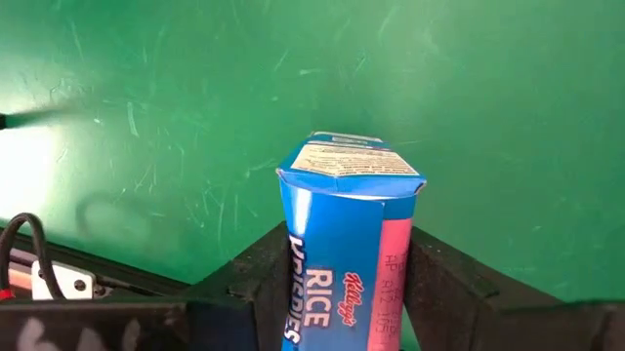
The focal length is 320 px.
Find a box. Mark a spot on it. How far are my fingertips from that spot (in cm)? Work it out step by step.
Where the fingertips would meet: at (344, 233), depth ~ 11.0 cm
Box: at (350, 185), depth ~ 8.4 cm
Forward = object depth - fingertip depth = 8.4 - 11.0 = -2.6 cm
Right of the fingertips ~ -0.1 cm
Down from the fingertips ~ -1.7 cm
Distance = sqrt(forward**2 + right**2 + down**2) = sqrt((-2.6)**2 + (-0.1)**2 + (-1.7)**2) = 3.1 cm
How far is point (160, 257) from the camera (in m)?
0.242
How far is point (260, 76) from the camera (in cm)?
20.2
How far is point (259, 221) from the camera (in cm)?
22.5
